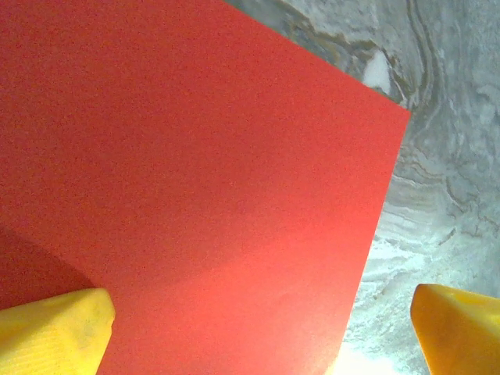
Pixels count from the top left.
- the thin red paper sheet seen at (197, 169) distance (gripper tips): 0.047 metres.
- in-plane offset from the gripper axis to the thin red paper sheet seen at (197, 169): Left 0.020 metres / up 0.033 metres.
